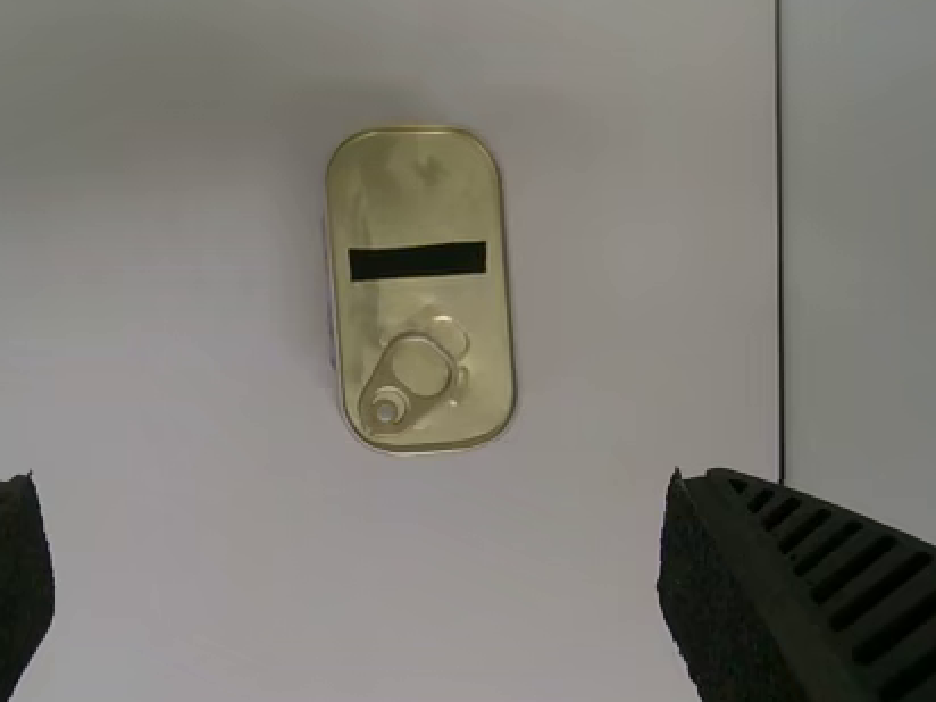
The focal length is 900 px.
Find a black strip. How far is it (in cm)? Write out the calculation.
Position in the image: (446, 260)
Edge pixels: (350, 265), (484, 257)
Size in pixels = √((484 - 350)² + (265 - 257)²) = 134 px
True size ≈ 4.2 cm
Distance from the camera = focal length · true size / size in pixels = 900 · 4.2 / 134 = 28.2 cm
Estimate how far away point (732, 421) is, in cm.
34.3
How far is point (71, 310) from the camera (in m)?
0.302
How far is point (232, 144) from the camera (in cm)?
31.1
